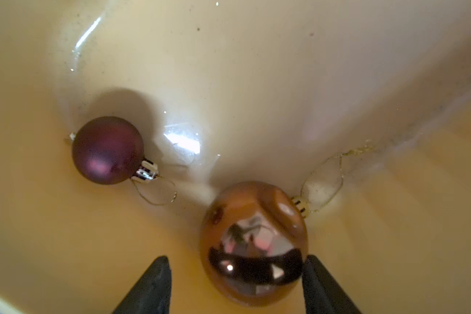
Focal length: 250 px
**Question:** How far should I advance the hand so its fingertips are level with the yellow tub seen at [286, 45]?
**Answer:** 0.049 metres.

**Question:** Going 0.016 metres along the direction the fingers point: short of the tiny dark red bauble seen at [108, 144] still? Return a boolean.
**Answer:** True

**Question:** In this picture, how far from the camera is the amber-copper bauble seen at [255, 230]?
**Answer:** 0.092 metres.

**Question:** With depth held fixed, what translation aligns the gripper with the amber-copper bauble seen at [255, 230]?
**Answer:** 0.006 metres right and 0.018 metres up.

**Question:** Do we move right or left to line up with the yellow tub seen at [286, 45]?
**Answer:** Right.

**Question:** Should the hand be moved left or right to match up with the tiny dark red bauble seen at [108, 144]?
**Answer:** Left.

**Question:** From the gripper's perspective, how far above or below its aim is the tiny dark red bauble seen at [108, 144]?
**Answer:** 0.036 metres up.

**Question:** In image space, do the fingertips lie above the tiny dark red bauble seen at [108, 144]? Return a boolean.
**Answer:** False.

